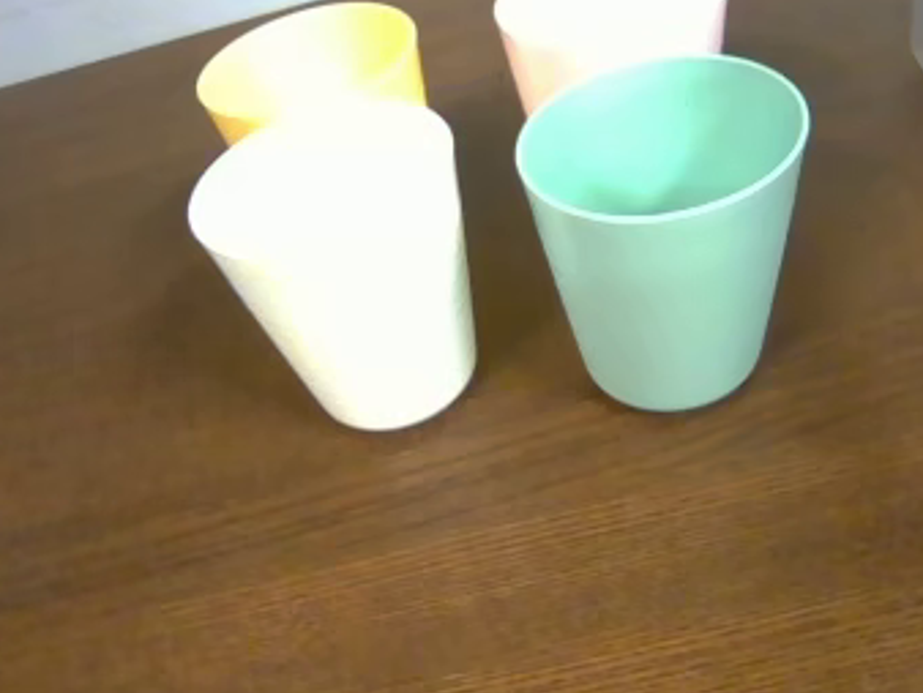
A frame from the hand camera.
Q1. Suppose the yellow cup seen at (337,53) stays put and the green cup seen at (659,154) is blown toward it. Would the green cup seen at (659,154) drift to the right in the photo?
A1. no

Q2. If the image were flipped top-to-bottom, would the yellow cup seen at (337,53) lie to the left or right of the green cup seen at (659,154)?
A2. left

